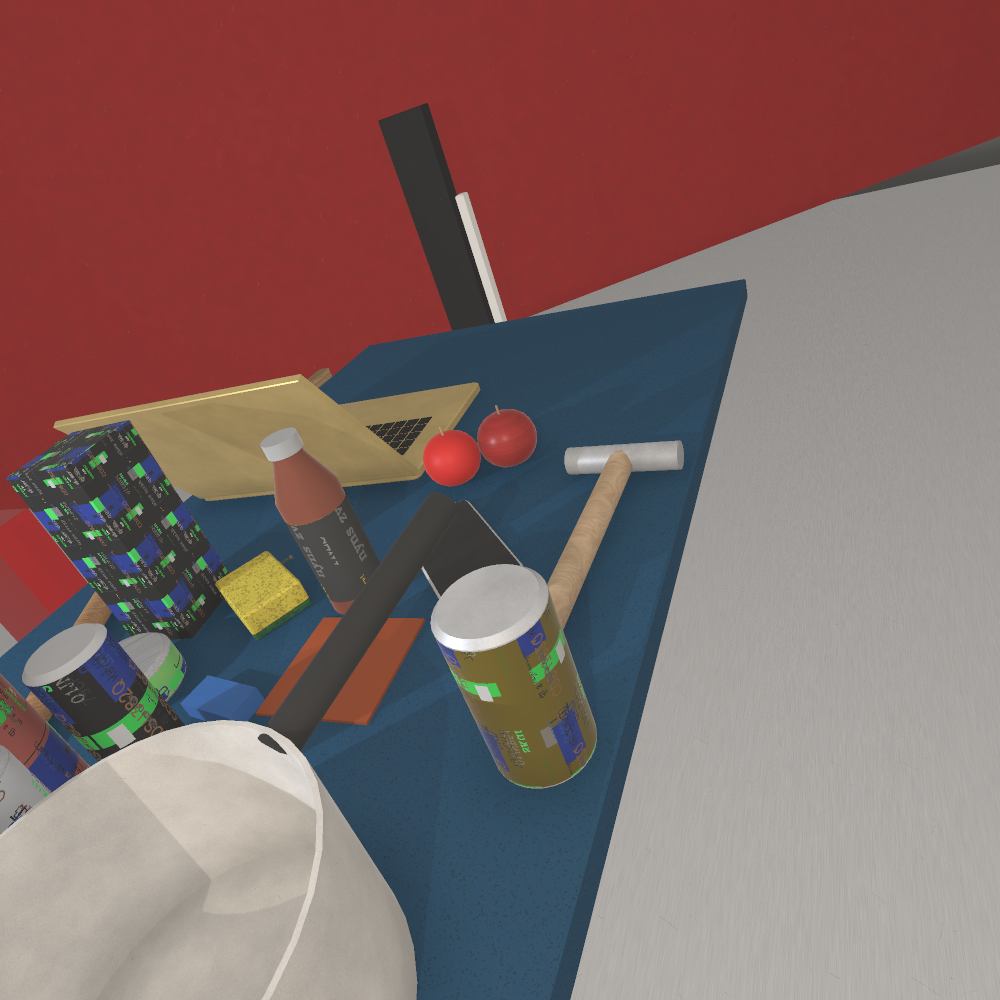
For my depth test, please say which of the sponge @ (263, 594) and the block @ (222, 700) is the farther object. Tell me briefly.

That's the sponge.

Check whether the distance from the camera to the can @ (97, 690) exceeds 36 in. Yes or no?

No

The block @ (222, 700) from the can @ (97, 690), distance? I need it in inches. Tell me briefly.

Approximately 4.6 in.

